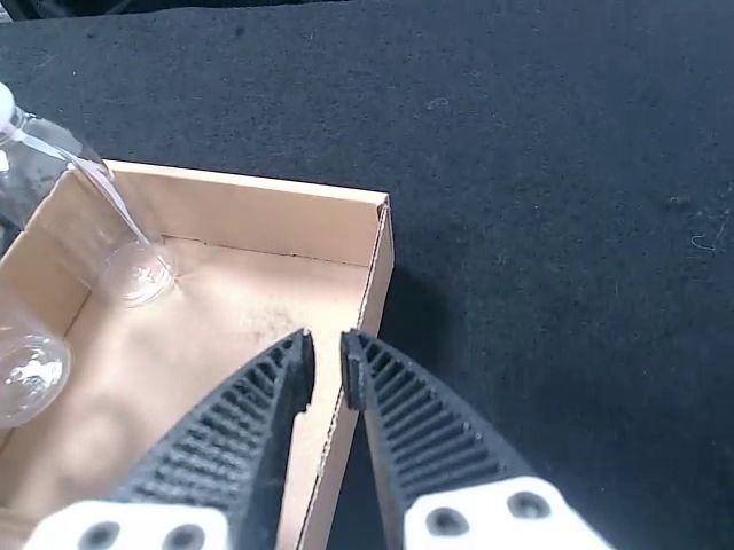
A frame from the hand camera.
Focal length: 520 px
**Where along the depth axis is the spot at x=677, y=88, counting from the camera?
Options: 27.6 cm | 40.4 cm**
27.6 cm

**Where along the depth axis is the spot at x=75, y=493, counting from the camera?
Options: 21.2 cm | 37.8 cm | 67.4 cm**
21.2 cm

**Where along the depth axis is the spot at x=236, y=40, counting from the camera?
Options: 34.9 cm | 66.3 cm**
34.9 cm

